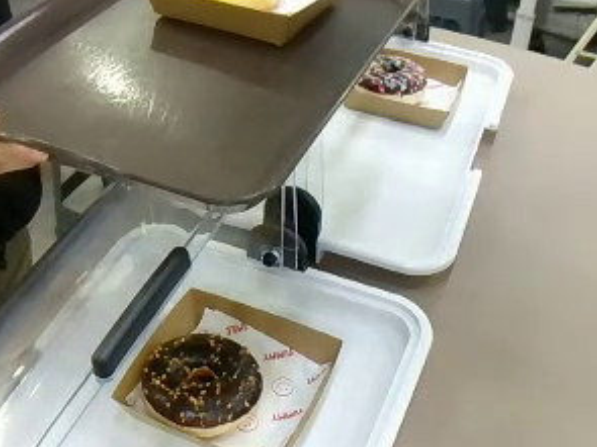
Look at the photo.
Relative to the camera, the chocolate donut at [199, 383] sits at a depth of 22.1 in.
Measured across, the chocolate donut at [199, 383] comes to 3.6 in.
